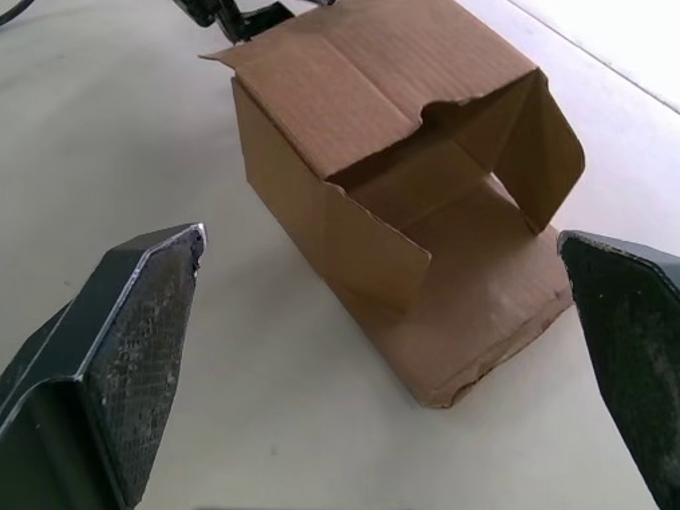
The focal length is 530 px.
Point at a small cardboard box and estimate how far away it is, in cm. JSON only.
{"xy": [382, 105], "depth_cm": 18.1}
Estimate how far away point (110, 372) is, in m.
0.062
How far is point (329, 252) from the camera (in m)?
0.191
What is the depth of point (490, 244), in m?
0.220
